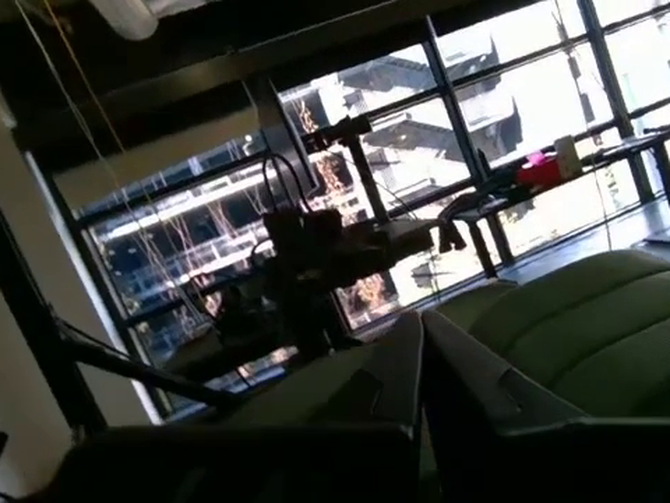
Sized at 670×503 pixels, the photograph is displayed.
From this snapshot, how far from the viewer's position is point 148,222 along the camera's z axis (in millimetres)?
3740

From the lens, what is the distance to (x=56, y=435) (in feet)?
10.355

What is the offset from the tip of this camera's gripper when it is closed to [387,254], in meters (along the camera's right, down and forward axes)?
(0.055, -0.014, 0.546)

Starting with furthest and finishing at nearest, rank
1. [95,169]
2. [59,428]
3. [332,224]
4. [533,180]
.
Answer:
[95,169] > [59,428] > [533,180] > [332,224]

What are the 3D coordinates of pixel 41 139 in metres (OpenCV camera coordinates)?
(-2.169, -0.834, 3.590)

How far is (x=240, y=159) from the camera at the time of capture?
3719 mm

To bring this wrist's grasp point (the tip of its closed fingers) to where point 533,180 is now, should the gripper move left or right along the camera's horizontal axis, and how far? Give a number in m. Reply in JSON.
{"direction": "right", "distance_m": 1.144}

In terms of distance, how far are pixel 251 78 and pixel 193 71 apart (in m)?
0.437

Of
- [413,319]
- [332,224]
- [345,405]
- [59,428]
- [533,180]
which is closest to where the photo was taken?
[345,405]

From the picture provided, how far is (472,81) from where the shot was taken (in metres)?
3.810

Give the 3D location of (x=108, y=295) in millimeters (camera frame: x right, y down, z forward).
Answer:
(-1751, 345, 3709)

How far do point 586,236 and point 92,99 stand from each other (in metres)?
3.993

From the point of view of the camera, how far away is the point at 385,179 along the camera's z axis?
3857mm

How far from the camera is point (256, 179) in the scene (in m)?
3.727

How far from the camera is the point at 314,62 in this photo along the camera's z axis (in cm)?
377.2

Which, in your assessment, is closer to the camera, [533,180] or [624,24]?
[533,180]

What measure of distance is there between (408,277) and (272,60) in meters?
2.005

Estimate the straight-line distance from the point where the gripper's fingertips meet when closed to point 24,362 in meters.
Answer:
3.638

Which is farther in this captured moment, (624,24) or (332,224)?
(624,24)

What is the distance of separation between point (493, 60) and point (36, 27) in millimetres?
3556

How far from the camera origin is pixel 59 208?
362.1 centimetres

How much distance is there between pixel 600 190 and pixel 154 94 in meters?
3.624

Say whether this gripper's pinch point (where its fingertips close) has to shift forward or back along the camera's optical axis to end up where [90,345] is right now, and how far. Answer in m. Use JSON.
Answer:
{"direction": "forward", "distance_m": 0.630}

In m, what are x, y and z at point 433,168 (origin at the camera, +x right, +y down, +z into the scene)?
(0.857, -0.715, 3.846)

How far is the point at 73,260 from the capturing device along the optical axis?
3.469 meters

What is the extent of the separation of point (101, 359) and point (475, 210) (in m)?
2.267

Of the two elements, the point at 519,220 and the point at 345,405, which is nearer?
the point at 345,405
